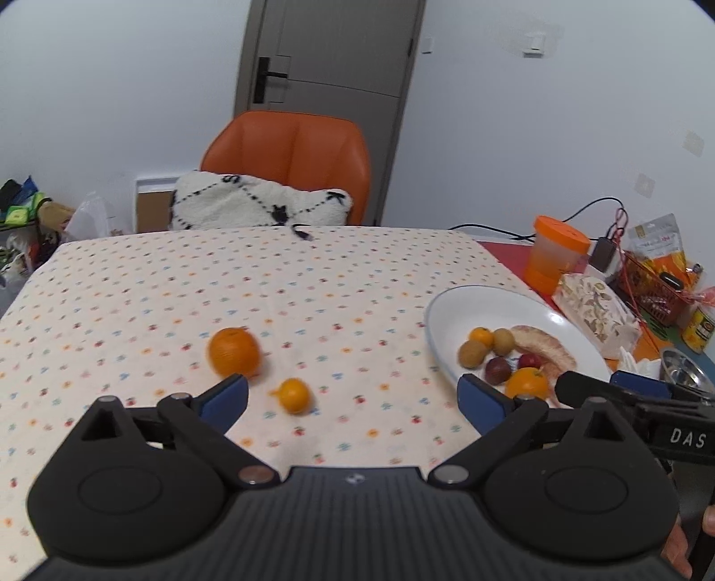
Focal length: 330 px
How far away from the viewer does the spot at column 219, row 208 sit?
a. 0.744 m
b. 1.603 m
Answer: a.
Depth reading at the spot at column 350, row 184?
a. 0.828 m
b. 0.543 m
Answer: a.
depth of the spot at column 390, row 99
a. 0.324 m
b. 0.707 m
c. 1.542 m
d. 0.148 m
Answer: c.
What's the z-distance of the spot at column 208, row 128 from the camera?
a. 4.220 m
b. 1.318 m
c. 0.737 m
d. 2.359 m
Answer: b.
